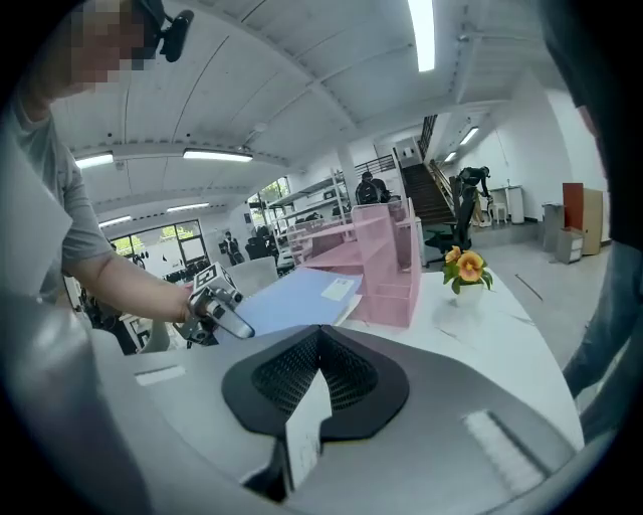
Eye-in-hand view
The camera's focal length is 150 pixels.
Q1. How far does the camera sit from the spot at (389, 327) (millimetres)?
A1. 326 mm

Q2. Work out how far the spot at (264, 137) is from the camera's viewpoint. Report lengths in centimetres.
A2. 236.9 cm

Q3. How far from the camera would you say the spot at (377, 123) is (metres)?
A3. 2.385 m

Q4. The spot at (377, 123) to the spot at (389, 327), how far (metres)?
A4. 3.535 m

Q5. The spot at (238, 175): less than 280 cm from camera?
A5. No

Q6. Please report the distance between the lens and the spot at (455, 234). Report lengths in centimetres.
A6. 157.9 cm

